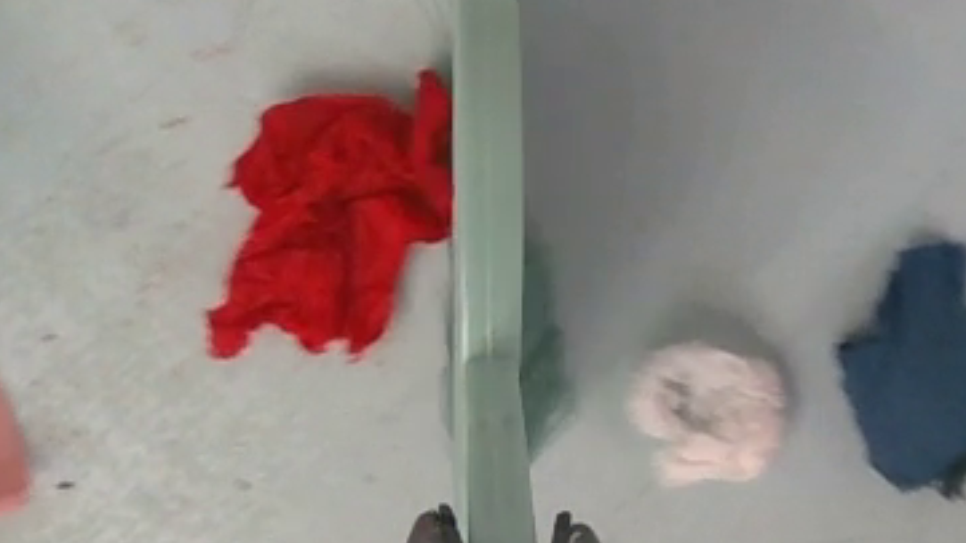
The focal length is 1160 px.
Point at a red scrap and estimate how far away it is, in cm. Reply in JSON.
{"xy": [343, 167], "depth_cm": 26.5}
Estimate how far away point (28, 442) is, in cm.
29.2
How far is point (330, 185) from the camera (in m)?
0.266
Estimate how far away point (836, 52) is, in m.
0.276
